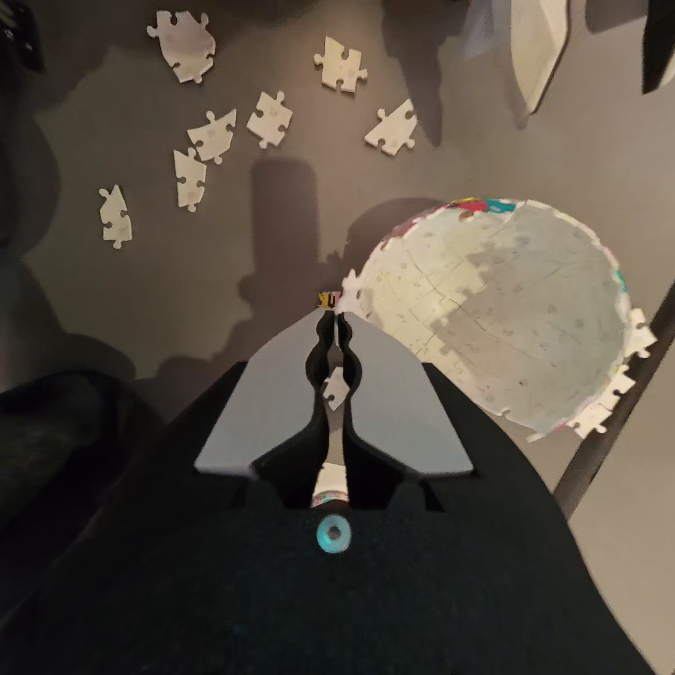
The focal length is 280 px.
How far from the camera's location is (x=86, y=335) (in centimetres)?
24.4

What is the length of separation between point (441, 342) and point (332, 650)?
0.632ft

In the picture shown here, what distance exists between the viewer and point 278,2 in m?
0.201

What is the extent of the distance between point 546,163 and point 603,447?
0.755 feet

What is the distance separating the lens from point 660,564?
0.808ft

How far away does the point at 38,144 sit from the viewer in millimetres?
222

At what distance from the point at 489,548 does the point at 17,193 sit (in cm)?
36.9

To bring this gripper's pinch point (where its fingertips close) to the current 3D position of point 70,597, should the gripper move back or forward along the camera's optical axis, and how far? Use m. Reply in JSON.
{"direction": "back", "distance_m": 0.099}

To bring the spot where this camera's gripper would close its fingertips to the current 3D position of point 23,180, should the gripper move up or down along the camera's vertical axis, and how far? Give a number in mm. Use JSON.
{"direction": "up", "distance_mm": 116}

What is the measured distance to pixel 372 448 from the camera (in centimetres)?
6.8

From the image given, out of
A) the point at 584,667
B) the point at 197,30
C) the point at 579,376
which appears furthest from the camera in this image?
the point at 197,30

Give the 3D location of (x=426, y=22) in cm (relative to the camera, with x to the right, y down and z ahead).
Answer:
(6.2, -22.1, 19.9)

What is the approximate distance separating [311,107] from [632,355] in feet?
1.026

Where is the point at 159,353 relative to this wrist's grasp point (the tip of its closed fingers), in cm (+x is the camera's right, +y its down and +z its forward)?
(-15.2, 2.4, 10.0)

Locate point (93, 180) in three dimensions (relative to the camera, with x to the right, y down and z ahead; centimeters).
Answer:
(-19.3, -12.4, 22.5)

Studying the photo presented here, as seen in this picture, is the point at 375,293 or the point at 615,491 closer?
the point at 375,293

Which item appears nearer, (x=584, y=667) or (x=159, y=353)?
(x=584, y=667)

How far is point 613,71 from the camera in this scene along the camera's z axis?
0.647 ft

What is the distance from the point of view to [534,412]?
145 millimetres

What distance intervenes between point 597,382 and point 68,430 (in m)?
0.289

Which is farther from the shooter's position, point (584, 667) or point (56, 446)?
point (56, 446)

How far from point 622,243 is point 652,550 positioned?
26.3 cm

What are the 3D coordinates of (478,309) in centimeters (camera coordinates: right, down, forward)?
(9.7, -1.9, 19.6)

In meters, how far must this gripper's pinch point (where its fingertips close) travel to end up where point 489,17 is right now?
0.152

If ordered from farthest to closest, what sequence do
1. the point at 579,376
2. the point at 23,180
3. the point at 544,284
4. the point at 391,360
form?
the point at 23,180 > the point at 544,284 > the point at 579,376 > the point at 391,360

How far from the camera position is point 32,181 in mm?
227

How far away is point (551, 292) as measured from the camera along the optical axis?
149 mm
